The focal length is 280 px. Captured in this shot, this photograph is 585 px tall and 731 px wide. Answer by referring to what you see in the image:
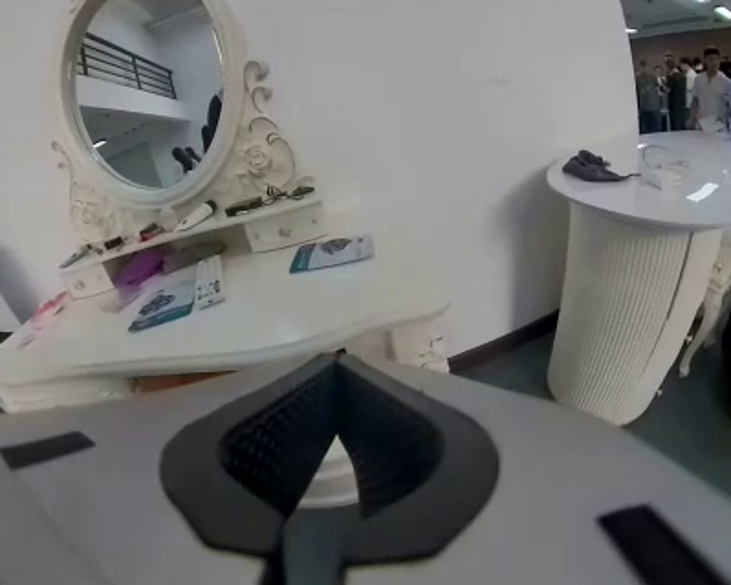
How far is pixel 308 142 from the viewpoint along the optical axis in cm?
57.3

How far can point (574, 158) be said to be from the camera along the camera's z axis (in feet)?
1.97

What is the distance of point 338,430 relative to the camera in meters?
0.11

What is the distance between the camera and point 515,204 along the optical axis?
31.98 inches

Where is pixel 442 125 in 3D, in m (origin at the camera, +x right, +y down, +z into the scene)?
(0.212, -0.424, 0.629)

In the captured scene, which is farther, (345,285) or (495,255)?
(495,255)

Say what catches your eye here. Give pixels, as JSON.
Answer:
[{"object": "white round wicker side table", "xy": [643, 286]}]

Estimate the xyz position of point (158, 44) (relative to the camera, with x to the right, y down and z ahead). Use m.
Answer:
(-0.487, -0.553, 0.374)

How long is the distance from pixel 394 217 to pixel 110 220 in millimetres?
779

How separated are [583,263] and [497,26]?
2.271 ft

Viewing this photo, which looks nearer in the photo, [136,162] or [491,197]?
[136,162]

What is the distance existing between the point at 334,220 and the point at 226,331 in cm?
36.7

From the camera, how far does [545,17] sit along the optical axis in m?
0.52

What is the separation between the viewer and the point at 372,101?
1.832 ft

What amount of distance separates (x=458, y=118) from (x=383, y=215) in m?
0.34

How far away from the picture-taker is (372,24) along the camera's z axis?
1.507 feet

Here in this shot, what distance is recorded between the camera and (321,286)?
1.376ft

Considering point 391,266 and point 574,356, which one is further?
point 574,356
